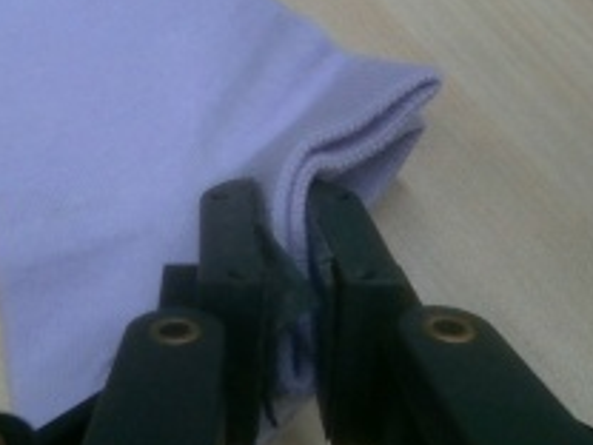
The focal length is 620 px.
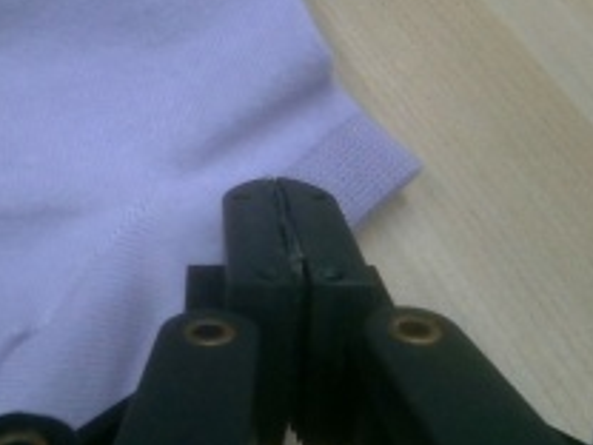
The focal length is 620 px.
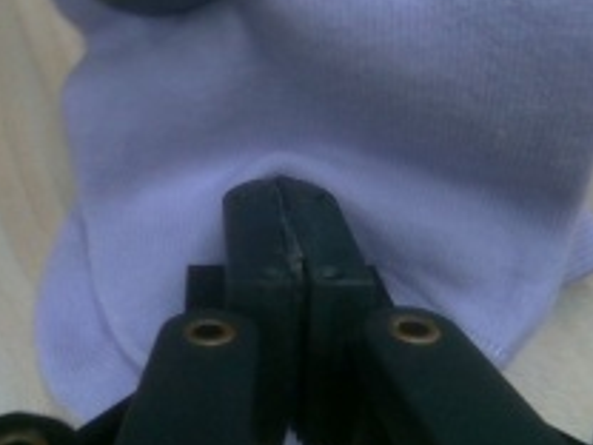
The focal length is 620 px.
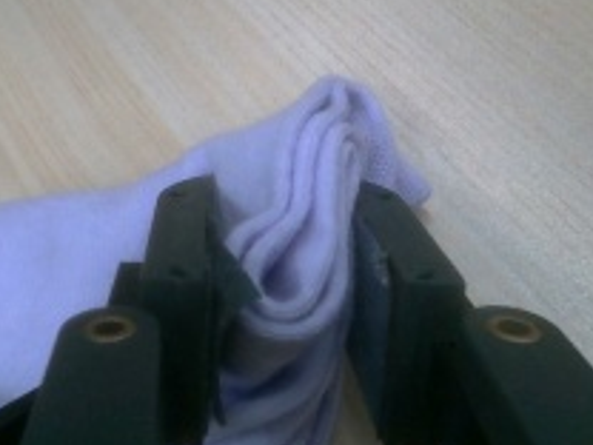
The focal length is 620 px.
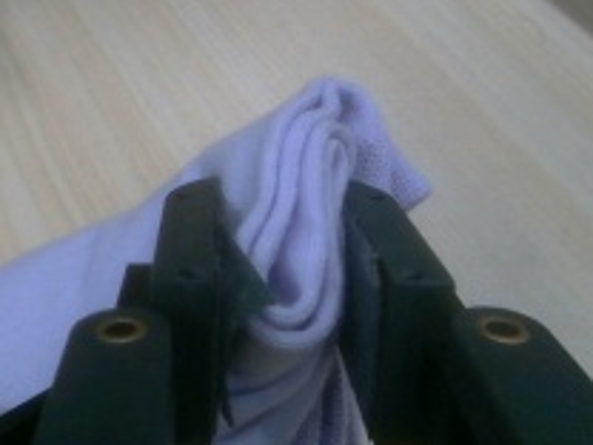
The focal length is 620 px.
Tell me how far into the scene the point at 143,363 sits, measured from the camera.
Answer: 6.0 cm
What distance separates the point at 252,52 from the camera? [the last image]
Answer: 19.6 cm
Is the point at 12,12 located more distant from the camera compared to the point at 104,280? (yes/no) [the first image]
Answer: yes
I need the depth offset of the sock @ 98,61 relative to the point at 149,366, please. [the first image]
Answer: 7.9 cm
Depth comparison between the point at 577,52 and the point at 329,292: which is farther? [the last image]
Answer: the point at 577,52
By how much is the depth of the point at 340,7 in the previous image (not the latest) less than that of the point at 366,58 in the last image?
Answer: 5.6 cm
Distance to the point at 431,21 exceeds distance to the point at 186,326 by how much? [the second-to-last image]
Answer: 6.2 cm
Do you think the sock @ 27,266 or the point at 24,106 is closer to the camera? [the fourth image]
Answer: the sock @ 27,266
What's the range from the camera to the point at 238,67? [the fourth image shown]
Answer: 13.7 cm
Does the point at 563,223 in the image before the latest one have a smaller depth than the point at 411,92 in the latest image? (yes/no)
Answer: yes
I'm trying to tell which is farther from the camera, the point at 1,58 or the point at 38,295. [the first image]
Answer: the point at 1,58
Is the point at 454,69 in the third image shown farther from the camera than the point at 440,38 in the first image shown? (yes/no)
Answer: no
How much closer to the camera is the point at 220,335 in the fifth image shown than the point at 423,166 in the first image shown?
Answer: 6.6 cm
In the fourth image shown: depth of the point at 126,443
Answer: 4.9 cm
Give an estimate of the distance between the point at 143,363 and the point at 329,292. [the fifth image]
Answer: 3.3 cm
